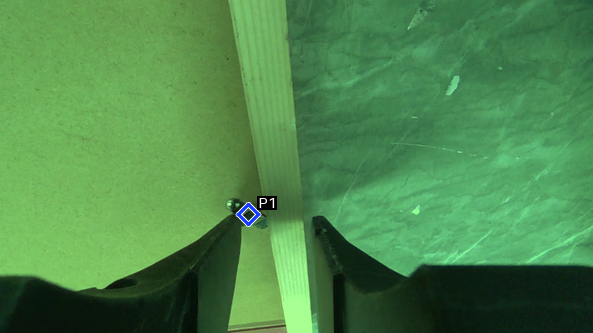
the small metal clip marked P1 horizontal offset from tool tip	Left: 1.2 centimetres
